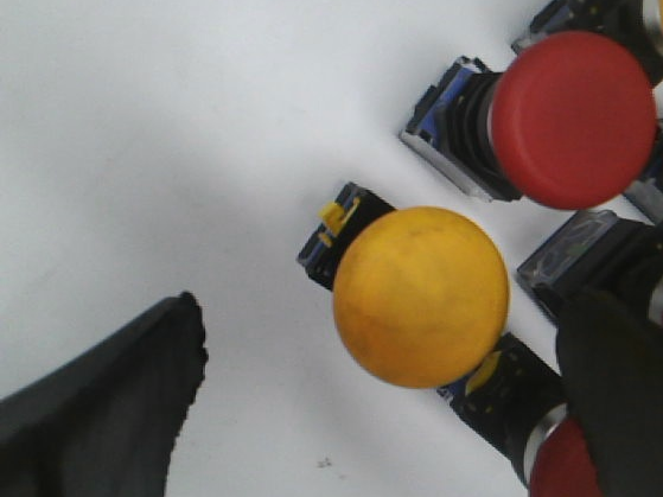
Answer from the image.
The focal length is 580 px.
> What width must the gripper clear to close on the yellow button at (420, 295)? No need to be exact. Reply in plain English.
Width-wise, the yellow button at (420, 295) comes in at 4 centimeters.
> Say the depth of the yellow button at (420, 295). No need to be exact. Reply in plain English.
Measured from the camera, the yellow button at (420, 295) is 12 centimeters away.
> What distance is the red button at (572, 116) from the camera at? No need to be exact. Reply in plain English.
From the lens, the red button at (572, 116) is about 12 centimeters away.
